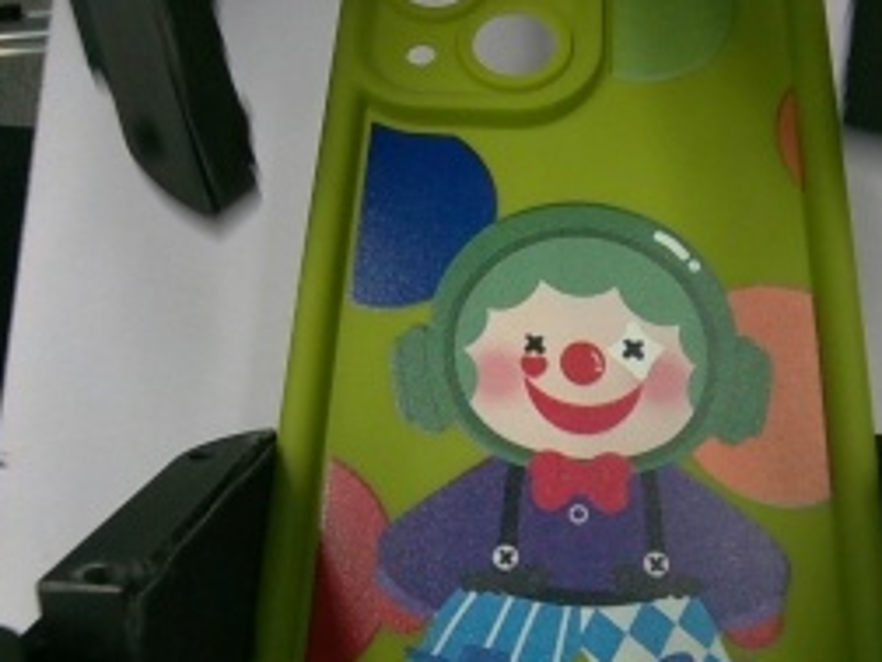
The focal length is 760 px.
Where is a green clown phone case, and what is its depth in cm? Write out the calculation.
Position in the image: (579, 642)
Edges: (285, 416), (866, 416)
Span in pixels = 866 − 285 = 581 px
Real span ≈ 6.3 cm
Distance from the camera = focal length × real span ÷ span in pixels = 760 × 6.3 ÷ 581 = 8.2 cm
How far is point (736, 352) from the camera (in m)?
0.085
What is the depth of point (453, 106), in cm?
9.3
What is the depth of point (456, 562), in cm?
8.0
